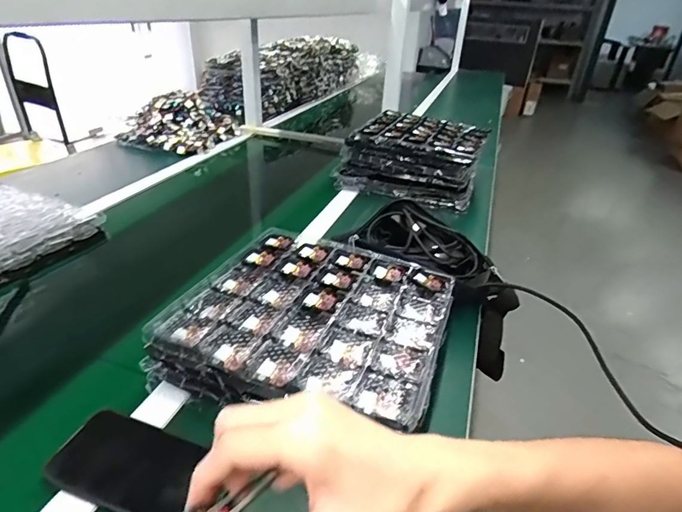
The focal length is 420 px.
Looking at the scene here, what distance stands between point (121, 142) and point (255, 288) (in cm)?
94.3

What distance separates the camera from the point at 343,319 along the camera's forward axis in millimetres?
482

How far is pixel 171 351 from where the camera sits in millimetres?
427

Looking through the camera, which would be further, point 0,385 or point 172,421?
point 0,385

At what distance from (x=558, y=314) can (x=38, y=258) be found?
2.556 feet

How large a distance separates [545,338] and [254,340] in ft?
1.298

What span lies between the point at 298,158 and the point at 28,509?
55.26 inches

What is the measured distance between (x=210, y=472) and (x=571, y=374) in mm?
529

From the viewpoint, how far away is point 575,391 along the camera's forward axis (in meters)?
0.603

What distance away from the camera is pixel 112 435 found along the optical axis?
0.406 metres

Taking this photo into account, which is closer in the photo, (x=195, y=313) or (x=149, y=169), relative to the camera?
(x=195, y=313)

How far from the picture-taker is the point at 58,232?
0.737m

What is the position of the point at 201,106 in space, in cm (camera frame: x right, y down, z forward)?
(-42.2, -45.1, 128.3)

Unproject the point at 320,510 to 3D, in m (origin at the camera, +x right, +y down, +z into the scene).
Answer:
(-0.011, 0.140, 0.233)

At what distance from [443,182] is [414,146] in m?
0.099

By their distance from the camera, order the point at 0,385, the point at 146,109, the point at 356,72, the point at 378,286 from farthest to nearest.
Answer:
1. the point at 356,72
2. the point at 146,109
3. the point at 0,385
4. the point at 378,286

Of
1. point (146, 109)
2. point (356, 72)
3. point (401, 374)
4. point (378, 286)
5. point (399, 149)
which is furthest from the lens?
point (356, 72)

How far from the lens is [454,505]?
0.253 meters

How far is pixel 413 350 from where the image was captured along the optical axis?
0.449m

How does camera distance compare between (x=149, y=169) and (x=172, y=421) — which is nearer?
(x=172, y=421)

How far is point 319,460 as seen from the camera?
0.234 meters

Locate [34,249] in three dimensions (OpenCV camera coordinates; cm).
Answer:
(-49.9, -1.0, 69.1)

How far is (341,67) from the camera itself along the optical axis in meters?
2.148
